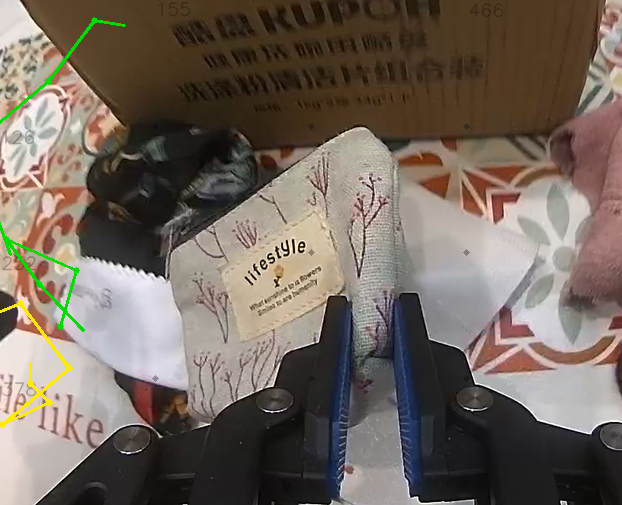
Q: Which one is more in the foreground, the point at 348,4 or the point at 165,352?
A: the point at 348,4
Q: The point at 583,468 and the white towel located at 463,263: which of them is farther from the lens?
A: the white towel located at 463,263
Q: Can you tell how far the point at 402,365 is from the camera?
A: approx. 91 mm
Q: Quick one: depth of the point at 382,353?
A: approx. 125 mm
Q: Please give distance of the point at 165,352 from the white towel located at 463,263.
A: approx. 129 mm
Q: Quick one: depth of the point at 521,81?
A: approx. 171 mm
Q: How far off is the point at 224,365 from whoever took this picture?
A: approx. 159 mm
